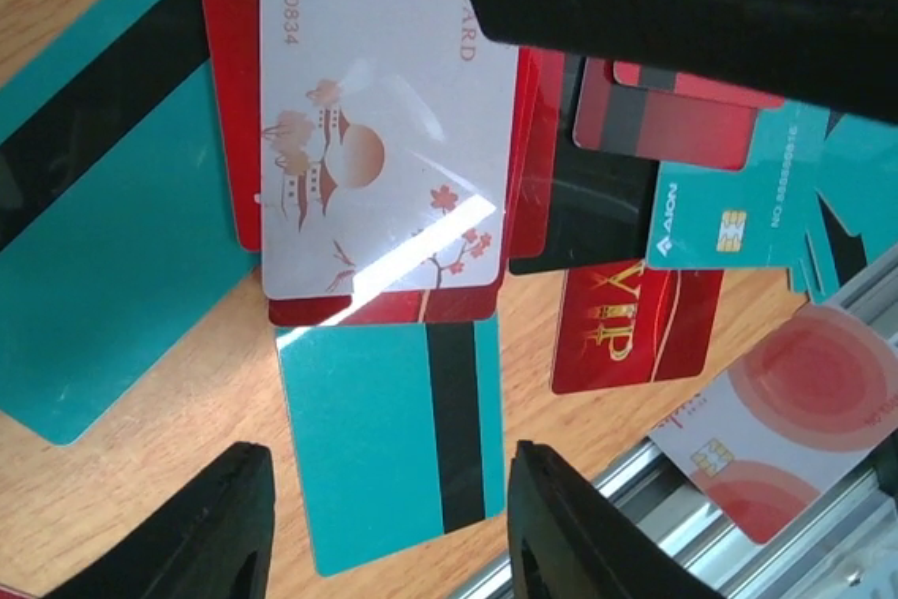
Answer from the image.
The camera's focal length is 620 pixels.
Input: For an arm entering from the left edge of the camera's view, which of the red credit card near column 449, row 304 or the red VIP card near column 636, row 323 is first in line?
Output: the red credit card
Input: To make the centring error on the red VIP card near column 636, row 323 worse, should the camera be rotated left or right?
Output: left
